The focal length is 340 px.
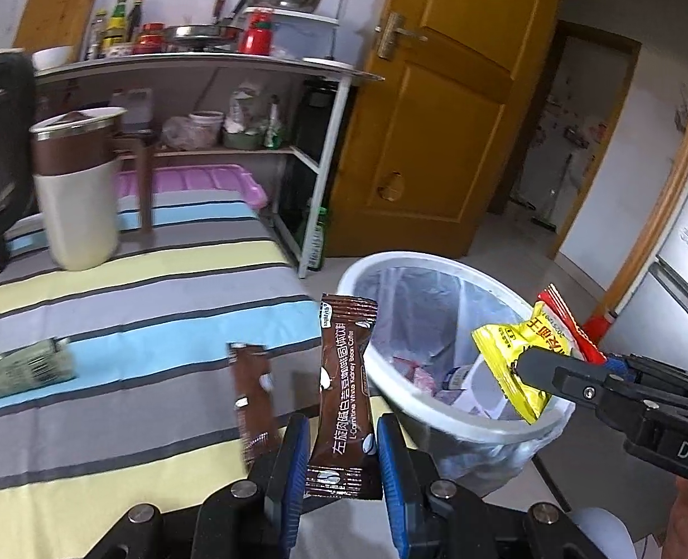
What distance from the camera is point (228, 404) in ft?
0.596

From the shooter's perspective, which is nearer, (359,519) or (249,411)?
(359,519)

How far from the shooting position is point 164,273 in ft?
0.884

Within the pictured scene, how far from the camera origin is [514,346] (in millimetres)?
149

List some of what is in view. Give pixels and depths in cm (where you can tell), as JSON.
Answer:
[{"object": "white trash bin", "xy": [461, 429], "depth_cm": 20.1}, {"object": "brown coffee sachet", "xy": [341, 390], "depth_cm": 12.7}, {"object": "striped tablecloth", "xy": [71, 446], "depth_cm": 12.6}, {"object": "small green packet", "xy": [23, 376]}]

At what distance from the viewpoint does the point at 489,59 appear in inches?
42.58

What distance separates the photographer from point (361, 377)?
13.1 centimetres

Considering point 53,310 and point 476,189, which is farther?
point 476,189

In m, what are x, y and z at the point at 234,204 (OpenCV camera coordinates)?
(-0.137, -0.098, 0.411)

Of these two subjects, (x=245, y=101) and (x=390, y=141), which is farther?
(x=390, y=141)

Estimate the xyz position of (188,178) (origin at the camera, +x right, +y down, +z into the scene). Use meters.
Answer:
(-0.480, -0.331, 0.970)

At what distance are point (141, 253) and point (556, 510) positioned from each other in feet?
1.134

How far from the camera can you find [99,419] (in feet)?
0.481

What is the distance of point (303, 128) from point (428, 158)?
1.637ft

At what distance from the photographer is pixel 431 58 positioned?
1.018 m

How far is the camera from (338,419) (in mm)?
117

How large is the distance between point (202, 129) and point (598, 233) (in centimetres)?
245.9

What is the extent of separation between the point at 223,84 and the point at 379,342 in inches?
46.63
